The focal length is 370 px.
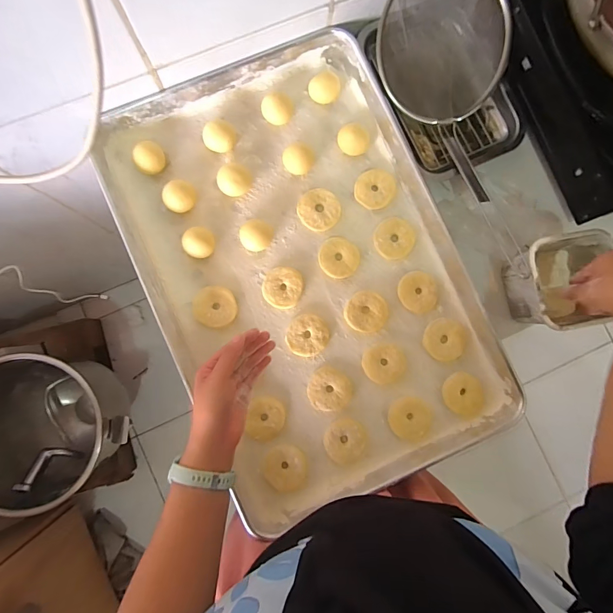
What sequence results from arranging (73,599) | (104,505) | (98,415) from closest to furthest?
1. (98,415)
2. (73,599)
3. (104,505)

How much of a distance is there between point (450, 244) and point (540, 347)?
0.968 metres

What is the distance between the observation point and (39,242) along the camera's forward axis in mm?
846

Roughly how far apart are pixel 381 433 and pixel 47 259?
2.800ft

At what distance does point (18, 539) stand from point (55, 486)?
129 mm

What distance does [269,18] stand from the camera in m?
0.469

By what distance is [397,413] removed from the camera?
0.525m

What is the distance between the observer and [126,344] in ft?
4.027

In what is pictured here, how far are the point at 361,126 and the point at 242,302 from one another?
1.029 feet

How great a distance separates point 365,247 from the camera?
0.554m

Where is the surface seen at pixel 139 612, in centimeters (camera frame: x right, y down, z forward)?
(-14.6, 26.8, 32.6)

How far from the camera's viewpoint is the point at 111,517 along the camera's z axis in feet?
3.956

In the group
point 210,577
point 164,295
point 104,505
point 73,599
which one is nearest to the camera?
point 210,577

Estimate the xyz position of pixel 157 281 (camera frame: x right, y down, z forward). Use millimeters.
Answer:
(-201, -33, 502)

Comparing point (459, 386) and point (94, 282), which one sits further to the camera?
point (94, 282)

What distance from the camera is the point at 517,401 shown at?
50.2 centimetres

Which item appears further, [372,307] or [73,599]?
[73,599]

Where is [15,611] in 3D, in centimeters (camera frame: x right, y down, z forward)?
(-61.5, 64.6, 78.9)

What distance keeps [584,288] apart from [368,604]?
38.5 cm

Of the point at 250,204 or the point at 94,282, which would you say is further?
the point at 94,282

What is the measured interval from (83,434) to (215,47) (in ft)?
3.414

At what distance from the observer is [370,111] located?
54.0cm

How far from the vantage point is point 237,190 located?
526mm
